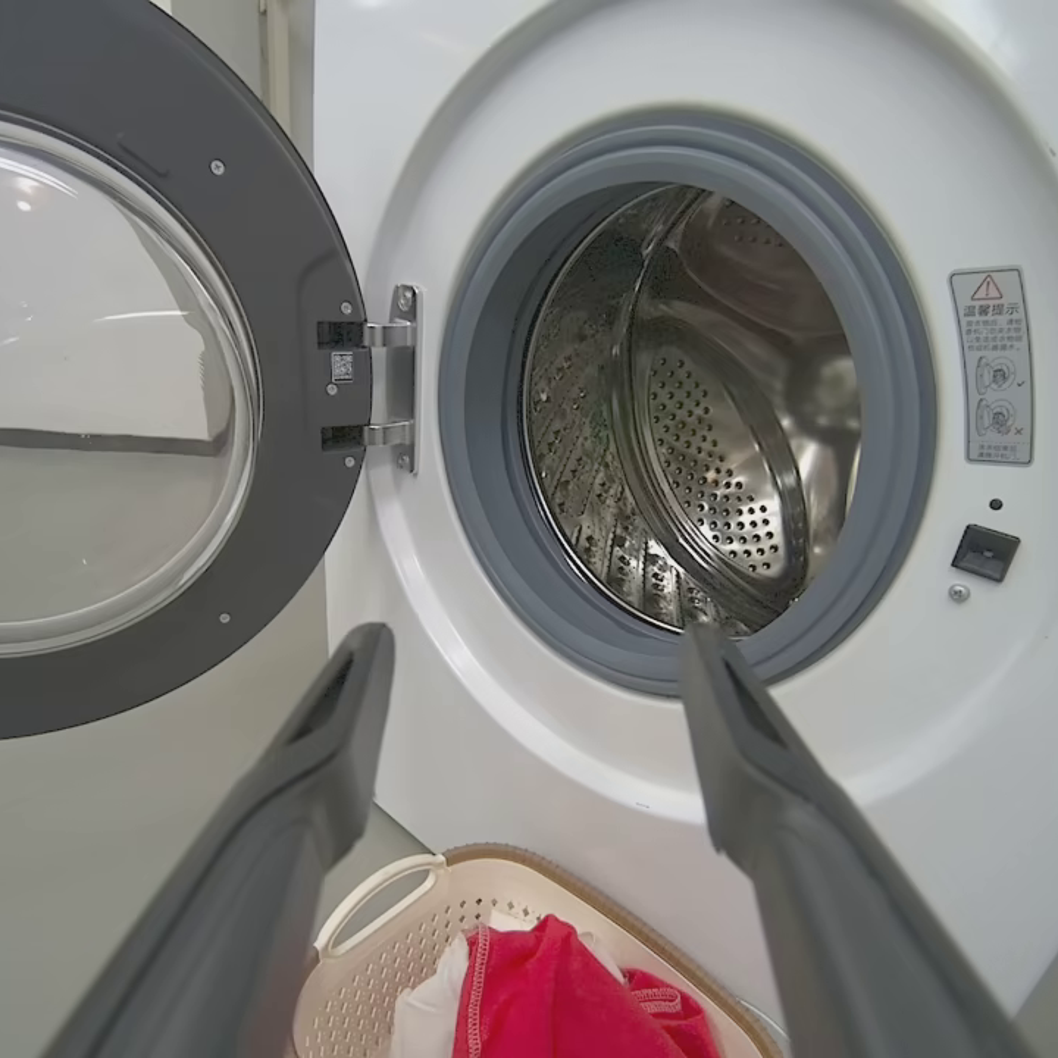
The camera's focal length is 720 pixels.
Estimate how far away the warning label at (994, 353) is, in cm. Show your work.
Real size ≈ 8.2 cm
Endpoints: (985, 270), (1006, 463)
Apparent size = √((1006 - 985)² + (463 - 270)²) = 194 px
Depth = focal length · real size / apparent size = 720 · 8.2 / 194 = 30.4 cm
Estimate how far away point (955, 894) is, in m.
0.35
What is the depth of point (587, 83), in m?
0.39
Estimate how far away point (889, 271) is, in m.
0.32
